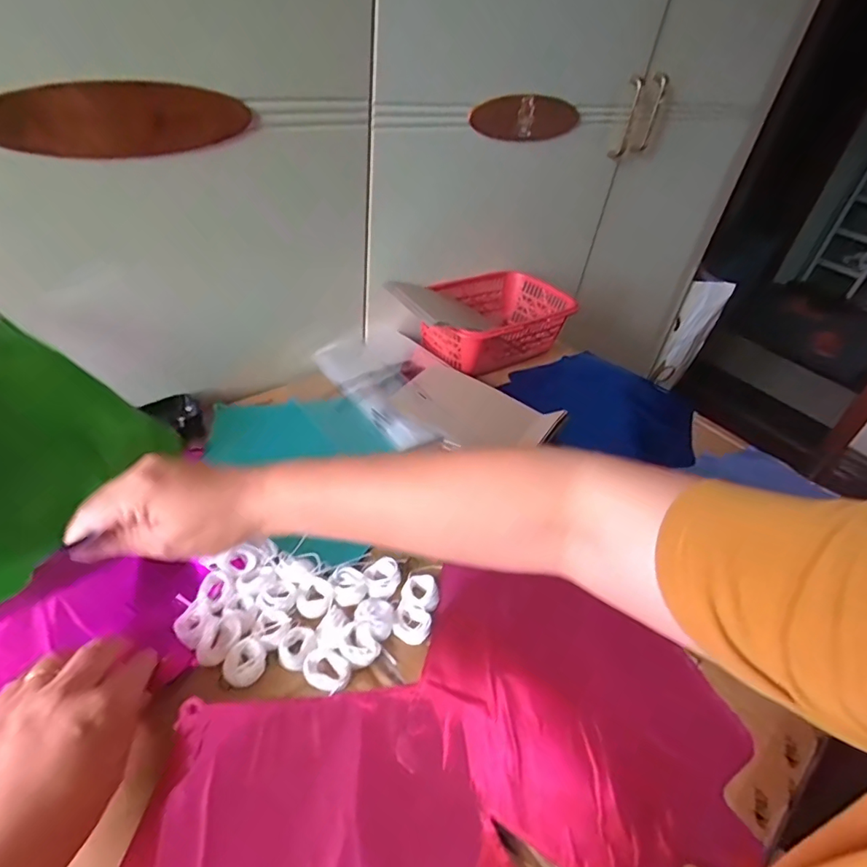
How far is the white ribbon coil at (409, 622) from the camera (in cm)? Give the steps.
Edges: (416, 607), (408, 645)
Physical span ≈ 2.9 cm
Span in pixels = √((416 − 408)² + (645 − 607)²) = 39 px
Focal length ≈ 510 px
Depth = focal length × physical span ÷ span in pixels = 510 × 2.9 ÷ 39 = 37.9 cm
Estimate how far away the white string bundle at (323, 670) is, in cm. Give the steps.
Edges: (302, 670), (352, 670)
Physical span ≈ 3.4 cm
Span in pixels = 352 − 302 = 50 px
Depth = focal length × physical span ÷ span in pixels = 510 × 3.4 ÷ 50 = 34.7 cm
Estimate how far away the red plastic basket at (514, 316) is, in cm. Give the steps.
Edges: (420, 337), (577, 305)
Physical span ≈ 22.1 cm
Span in pixels = √((577 − 420)² + (337 − 305)²) = 160 px
Depth = focal length × physical span ÷ span in pixels = 510 × 22.1 ÷ 160 = 70.4 cm
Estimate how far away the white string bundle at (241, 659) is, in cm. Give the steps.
Edges: (245, 637), (245, 687)
Physical span ≈ 3.4 cm
Span in pixels = 687 − 637 = 50 px
Depth = focal length × physical span ÷ span in pixels = 510 × 3.4 ÷ 50 = 34.7 cm
